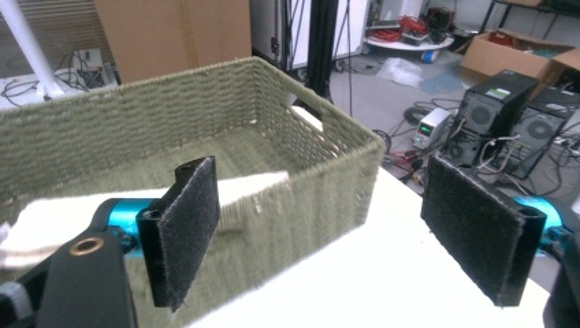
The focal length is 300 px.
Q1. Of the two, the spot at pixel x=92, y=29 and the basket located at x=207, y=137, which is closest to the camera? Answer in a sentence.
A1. Looking at the spot at pixel x=92, y=29 and the basket located at x=207, y=137, the camera sits closer to the basket located at x=207, y=137.

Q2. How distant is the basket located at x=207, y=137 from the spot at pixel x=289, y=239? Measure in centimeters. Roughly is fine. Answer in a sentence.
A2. The 3D distance between the spot at pixel x=289, y=239 and the basket located at x=207, y=137 comes to 26 cm.

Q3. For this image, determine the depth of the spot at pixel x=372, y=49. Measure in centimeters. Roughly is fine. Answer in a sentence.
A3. The distance from the camera to the spot at pixel x=372, y=49 is 269 cm.

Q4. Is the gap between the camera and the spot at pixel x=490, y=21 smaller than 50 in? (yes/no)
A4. no

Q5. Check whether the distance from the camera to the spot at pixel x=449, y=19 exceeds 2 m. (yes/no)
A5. yes

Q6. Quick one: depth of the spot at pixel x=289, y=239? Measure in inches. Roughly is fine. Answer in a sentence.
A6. From where the picture was taken, the spot at pixel x=289, y=239 is about 11 in away.

